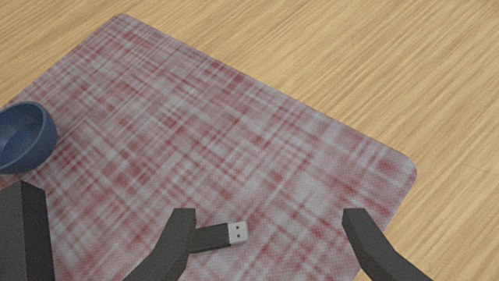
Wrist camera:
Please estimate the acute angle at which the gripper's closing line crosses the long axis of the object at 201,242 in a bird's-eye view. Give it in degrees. 8
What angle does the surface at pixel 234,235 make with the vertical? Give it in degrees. 90
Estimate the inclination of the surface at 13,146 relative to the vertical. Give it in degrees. 90
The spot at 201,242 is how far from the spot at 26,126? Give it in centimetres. 21.3
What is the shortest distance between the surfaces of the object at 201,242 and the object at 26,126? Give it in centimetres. 14.5
